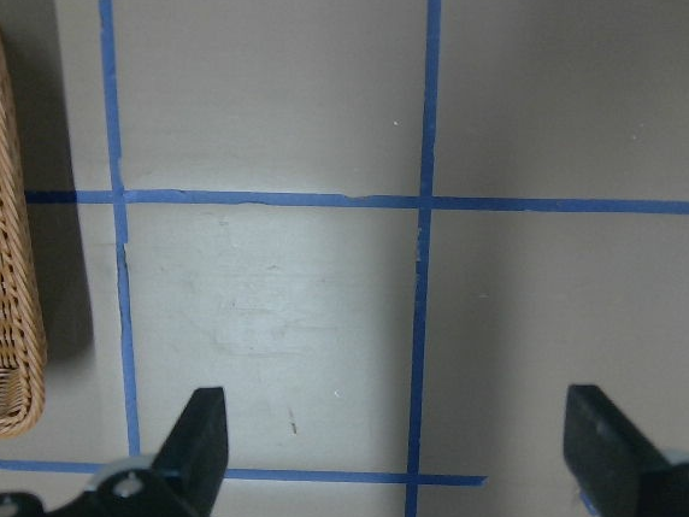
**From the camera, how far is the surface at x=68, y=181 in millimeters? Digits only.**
445

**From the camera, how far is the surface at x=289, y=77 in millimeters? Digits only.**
422

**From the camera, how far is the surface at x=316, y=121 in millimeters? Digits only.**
428

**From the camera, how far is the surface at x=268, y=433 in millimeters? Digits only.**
481

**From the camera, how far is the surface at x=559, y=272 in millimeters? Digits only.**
444

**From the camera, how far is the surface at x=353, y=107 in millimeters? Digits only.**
425

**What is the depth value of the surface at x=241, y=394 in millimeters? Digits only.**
475

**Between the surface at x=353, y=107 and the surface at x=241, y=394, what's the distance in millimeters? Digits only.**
252

